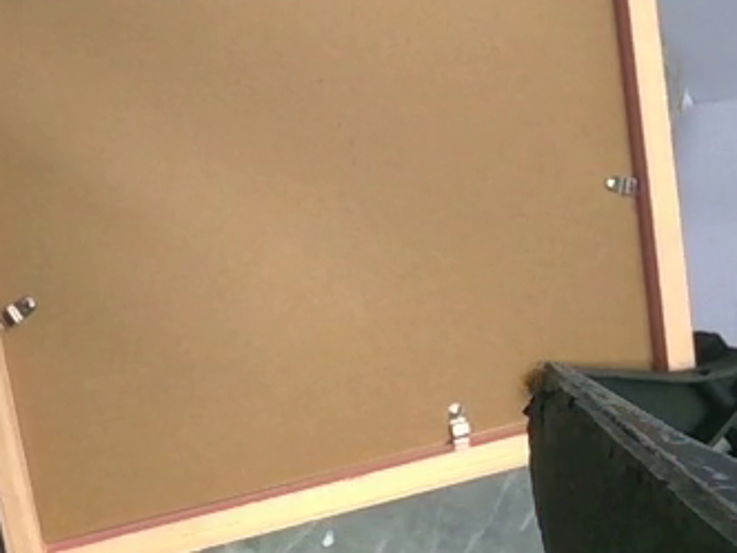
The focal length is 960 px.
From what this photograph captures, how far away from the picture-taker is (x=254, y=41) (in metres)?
0.407

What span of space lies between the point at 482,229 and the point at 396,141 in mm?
59

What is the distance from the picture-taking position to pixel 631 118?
46.9 centimetres

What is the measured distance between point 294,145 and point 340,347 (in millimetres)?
92

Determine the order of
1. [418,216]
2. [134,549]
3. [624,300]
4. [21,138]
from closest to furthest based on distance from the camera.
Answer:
[21,138]
[134,549]
[418,216]
[624,300]

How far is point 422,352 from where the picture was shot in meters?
0.447

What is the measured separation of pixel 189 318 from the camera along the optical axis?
1.342 feet

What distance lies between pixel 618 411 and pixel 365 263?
316 millimetres

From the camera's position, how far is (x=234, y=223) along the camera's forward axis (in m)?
0.412

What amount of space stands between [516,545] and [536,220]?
0.390 m

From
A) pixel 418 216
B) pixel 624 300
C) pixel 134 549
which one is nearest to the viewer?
pixel 134 549

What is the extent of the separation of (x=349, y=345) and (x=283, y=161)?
0.288ft

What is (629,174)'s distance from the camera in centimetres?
47.4

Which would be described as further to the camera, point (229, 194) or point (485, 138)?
point (485, 138)

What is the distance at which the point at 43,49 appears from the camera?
37.7cm

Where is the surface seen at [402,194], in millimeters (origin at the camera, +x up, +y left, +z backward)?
(37, -15, -437)

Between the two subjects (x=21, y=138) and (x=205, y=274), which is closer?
(x=21, y=138)

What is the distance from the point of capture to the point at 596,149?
467 millimetres

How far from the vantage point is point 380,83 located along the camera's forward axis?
429 mm

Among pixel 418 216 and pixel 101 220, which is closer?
pixel 101 220

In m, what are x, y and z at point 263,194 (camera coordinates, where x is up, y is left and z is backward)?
(0.036, 0.046, -0.415)

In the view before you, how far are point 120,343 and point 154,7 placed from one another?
0.464 feet

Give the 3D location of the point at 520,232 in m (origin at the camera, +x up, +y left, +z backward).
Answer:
(0.021, -0.071, -0.459)
